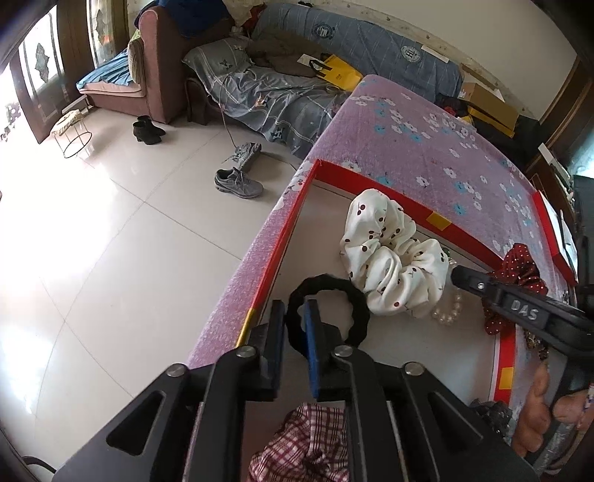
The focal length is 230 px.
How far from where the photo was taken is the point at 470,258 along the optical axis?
197 mm

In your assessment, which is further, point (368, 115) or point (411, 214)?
point (368, 115)

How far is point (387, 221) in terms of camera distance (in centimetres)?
15.0

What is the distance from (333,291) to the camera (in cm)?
14.9

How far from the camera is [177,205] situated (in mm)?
1043

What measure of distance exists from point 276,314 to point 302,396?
0.061m

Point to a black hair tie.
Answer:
(334,282)

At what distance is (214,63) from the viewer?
0.926 m

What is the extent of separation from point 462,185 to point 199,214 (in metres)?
1.059

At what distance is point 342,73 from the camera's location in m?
1.009

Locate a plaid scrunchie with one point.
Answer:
[301, 445]

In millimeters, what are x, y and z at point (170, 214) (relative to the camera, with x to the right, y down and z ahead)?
(-628, -168, 1014)

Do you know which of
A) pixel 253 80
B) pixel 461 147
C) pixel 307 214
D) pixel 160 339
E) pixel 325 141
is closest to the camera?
pixel 307 214

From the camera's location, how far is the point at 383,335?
144mm

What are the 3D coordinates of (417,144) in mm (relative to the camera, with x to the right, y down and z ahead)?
(188, -161, 291)

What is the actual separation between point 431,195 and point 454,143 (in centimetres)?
23.3

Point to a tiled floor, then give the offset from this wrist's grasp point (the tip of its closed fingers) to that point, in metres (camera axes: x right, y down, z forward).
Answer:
(111, 260), offset (-0.903, 0.025, 0.725)

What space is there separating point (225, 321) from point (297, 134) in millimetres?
1153

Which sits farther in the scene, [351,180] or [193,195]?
[193,195]

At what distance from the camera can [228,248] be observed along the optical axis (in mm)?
996
